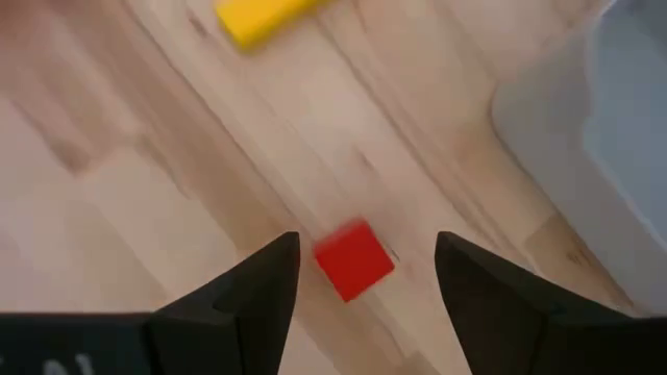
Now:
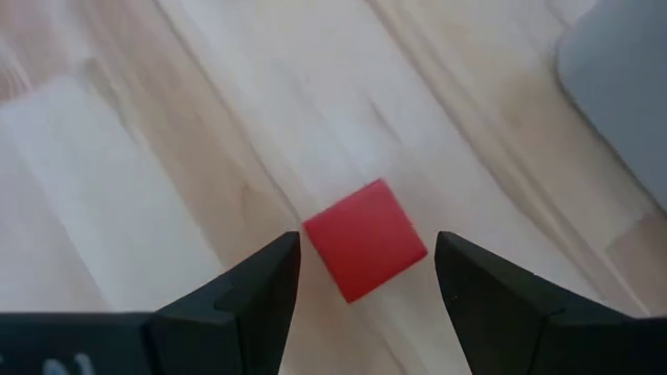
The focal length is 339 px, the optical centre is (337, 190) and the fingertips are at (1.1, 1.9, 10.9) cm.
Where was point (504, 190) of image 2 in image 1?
[457, 210]
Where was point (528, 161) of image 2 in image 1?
[473, 188]
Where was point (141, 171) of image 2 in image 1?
[192, 215]
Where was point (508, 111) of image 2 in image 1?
[457, 150]
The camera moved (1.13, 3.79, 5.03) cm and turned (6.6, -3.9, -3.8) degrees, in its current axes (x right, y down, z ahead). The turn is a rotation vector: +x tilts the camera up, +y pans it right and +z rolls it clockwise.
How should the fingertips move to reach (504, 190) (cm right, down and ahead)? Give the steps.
In image 1: (457, 210)
Lens distortion: small
Without the rotation = (457, 210) rotated by (-6.6, 3.9, 3.8) degrees = (483, 260)
Disparity in y = 260 − 190 = 70 px
Pixels from centre = 260 − 190 = 70 px
Depth = (focal length × move down − pixels from centre × move ahead) ÷ disparity = (339 × 3.79 − 70 × 5.03) ÷ 70 = (1284.81 − 352.1) ÷ 70 = 932.71 ÷ 70 = 13.3 cm
Right of the camera = (x − centre x) × depth ÷ focal length = (504 − 337) × 13.3 ÷ 339 = 6.6 cm
Down from the camera = (y − centre y) × depth ÷ focal length = (190 − 190) × 13.3 ÷ 339 = 0.0 cm
Offset = (right, down, depth) − fingertips = (6.6, 0.0, 13.3) − (1.1, 1.9, 10.9) = (5.5, -1.9, 2.4) cm
Between the fingers? no
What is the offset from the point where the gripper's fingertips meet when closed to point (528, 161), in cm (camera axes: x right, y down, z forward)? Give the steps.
In image 1: (473, 188)
Lens distortion: small
Without the rotation = (473, 188) rotated by (-6.6, 3.9, 3.8) degrees = (500, 238)
Disparity in y = 238 − 161 = 77 px
Pixels from centre = 238 − 190 = 48 px
Depth = (focal length × move down − pixels from centre × move ahead) ÷ disparity = (339 × 3.79 − 48 × 5.03) ÷ 77 = (1284.81 − 241.44) ÷ 77 = 1043.37 ÷ 77 = 13.6 cm
Right of the camera = (x − centre x) × depth ÷ focal length = (528 − 337) × 13.6 ÷ 339 = 7.7 cm
Down from the camera = (y − centre y) × depth ÷ focal length = (161 − 190) × 13.6 ÷ 339 = -1.2 cm
Offset = (right, down, depth) − fingertips = (7.7, -1.2, 13.6) − (1.1, 1.9, 10.9) = (6.6, -3.1, 2.7) cm
Between the fingers? no
